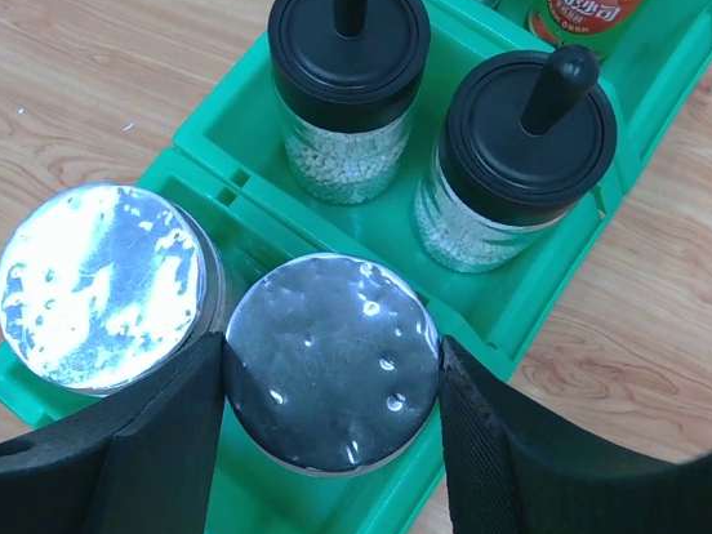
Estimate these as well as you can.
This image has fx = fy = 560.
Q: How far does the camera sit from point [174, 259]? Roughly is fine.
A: 15 centimetres
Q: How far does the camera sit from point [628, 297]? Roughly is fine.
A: 30 centimetres
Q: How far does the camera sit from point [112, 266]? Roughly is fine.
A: 14 centimetres
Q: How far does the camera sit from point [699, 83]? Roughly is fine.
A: 33 centimetres
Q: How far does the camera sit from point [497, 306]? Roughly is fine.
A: 26 centimetres
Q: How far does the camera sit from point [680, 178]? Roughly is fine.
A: 32 centimetres
